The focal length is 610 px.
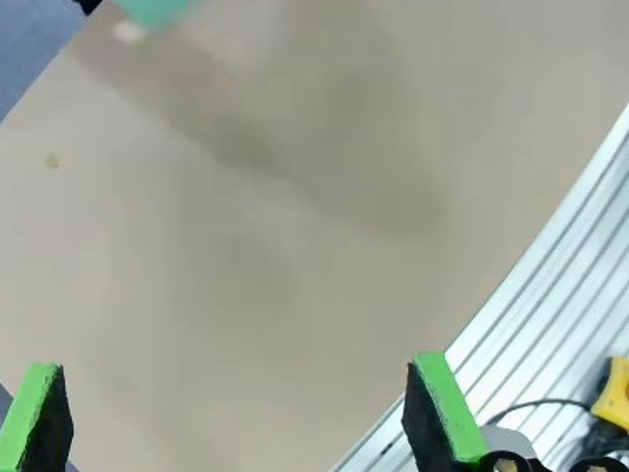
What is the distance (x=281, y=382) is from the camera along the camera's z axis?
657mm

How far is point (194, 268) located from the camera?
2.222 feet

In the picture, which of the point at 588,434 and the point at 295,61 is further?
the point at 588,434

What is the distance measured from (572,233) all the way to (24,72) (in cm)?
161.9

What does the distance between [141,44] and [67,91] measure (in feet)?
0.372

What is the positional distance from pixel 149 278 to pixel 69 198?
0.479 feet

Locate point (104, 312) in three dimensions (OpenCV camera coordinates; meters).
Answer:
(-0.245, 0.092, 0.682)

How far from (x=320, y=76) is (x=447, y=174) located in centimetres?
18.3

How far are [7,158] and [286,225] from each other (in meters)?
0.379

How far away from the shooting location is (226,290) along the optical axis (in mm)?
672

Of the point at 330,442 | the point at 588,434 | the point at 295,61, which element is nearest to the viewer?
the point at 330,442

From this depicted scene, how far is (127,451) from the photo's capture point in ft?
2.181

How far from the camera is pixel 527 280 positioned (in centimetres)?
77.3

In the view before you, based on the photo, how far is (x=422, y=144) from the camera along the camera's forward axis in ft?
2.183

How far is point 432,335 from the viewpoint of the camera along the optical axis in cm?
64.5

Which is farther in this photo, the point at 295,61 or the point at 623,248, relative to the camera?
the point at 623,248

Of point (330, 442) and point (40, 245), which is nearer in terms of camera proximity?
point (330, 442)

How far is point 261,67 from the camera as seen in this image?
0.690 metres

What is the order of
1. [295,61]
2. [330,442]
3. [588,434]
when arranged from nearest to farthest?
[330,442]
[295,61]
[588,434]

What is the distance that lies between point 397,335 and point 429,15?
0.368 m

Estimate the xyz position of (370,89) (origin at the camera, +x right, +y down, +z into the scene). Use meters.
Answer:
(0.066, -0.165, 0.676)

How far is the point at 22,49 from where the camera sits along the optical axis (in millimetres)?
1691

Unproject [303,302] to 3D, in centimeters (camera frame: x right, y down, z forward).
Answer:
(-1.1, 7.2, 66.3)
